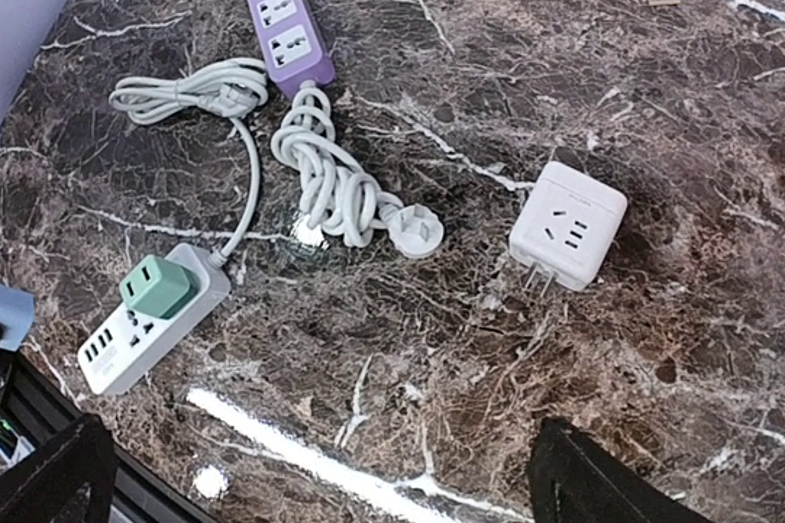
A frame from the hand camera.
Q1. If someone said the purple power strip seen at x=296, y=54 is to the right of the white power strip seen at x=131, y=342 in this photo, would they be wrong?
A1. no

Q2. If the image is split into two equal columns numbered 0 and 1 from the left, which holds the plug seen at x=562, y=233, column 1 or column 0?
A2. column 1

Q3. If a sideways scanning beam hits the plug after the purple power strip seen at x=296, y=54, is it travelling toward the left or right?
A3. right

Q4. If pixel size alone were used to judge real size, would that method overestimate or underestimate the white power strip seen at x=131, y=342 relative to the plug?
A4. underestimate

